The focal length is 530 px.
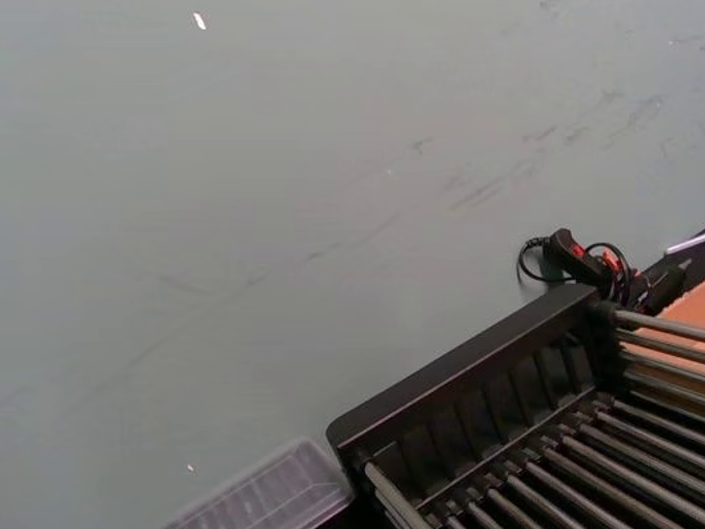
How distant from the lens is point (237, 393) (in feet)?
1.370

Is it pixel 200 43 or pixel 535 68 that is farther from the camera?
pixel 535 68

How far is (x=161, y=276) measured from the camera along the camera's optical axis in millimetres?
379

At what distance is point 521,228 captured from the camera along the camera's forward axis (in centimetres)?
49.2

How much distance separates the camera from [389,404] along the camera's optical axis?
0.377 meters

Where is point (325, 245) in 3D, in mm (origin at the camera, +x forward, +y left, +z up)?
(418, 21, 15)

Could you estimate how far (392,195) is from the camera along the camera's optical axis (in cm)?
43.2

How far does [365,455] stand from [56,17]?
345 mm

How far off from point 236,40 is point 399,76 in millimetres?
127

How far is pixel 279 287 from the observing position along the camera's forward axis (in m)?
0.412

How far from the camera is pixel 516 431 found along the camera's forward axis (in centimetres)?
40.2

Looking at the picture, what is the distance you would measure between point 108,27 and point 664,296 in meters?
0.508

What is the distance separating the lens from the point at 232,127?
0.373 meters

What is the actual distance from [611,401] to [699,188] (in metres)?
0.309

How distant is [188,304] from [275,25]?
0.684ft

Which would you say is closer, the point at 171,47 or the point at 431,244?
the point at 171,47

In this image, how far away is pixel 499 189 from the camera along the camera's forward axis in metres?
0.475

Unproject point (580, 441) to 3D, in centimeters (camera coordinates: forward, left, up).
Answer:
(38.5, -16.5, -12.9)

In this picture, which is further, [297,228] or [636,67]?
[636,67]

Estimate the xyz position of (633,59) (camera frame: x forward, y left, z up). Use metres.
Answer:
(0.505, -0.268, 0.196)

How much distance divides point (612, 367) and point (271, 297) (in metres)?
0.267
